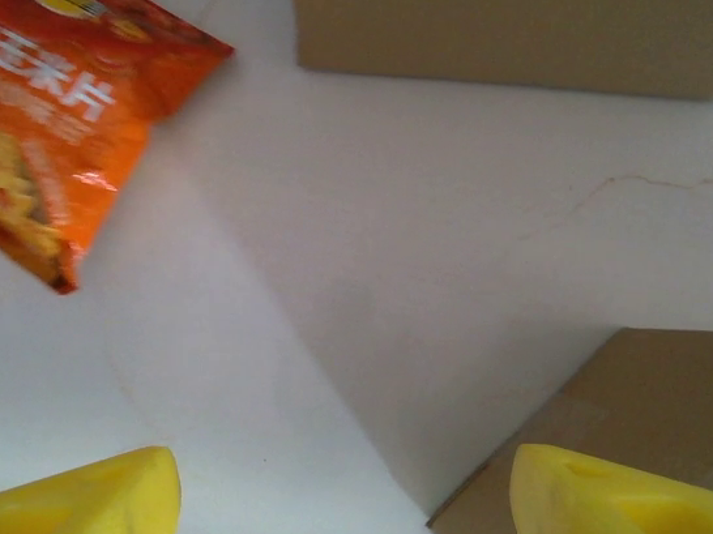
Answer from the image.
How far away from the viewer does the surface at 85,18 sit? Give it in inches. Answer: approx. 8.4 inches
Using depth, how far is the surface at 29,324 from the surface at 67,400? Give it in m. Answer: approx. 0.041 metres
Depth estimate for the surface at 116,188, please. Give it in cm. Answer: approx. 22.1 centimetres
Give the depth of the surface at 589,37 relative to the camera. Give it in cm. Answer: approx. 20.5 centimetres
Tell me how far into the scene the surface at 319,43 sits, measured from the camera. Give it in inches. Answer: approx. 8.8 inches
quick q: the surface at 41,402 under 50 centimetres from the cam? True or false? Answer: true
